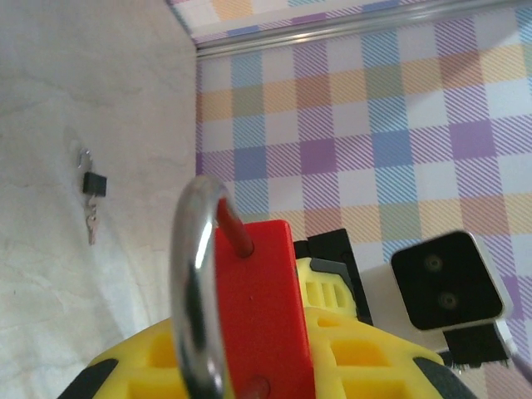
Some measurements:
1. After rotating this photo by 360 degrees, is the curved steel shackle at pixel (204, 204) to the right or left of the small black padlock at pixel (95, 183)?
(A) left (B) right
(B) right
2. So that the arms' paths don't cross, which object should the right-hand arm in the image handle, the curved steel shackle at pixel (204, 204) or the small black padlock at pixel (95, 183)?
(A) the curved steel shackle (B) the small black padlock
(A) the curved steel shackle
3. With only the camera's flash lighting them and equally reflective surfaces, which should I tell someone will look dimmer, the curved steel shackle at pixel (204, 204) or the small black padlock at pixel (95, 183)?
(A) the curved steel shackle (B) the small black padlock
(B) the small black padlock
